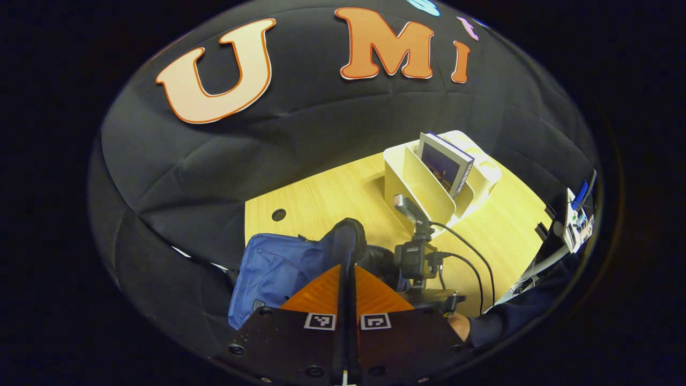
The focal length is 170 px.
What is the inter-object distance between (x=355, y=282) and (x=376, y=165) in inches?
25.50

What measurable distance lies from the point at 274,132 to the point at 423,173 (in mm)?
464

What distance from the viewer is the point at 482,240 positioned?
0.407 metres

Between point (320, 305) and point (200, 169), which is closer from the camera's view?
point (320, 305)

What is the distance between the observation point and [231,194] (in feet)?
1.911

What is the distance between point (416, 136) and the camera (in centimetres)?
70.5

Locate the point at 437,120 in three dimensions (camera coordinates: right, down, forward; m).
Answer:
(0.443, -0.398, 0.642)

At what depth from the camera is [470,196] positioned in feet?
1.293

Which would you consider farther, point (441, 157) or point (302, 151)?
point (302, 151)

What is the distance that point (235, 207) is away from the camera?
63.3cm

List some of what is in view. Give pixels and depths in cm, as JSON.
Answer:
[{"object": "blue schoolbag", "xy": [270, 273], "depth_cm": 33.3}, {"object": "white bookshelf", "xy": [415, 179], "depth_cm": 51.0}, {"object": "wooden table", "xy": [332, 198], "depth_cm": 62.0}]

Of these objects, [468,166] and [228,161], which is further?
[228,161]

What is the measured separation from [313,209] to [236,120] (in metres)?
0.421

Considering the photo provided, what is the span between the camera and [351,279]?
0.379 feet

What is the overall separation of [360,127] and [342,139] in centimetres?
8.1

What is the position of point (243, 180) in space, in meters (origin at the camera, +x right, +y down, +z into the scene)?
(-0.370, -0.066, 0.562)

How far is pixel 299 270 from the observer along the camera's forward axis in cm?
34.5

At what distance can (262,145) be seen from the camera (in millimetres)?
483
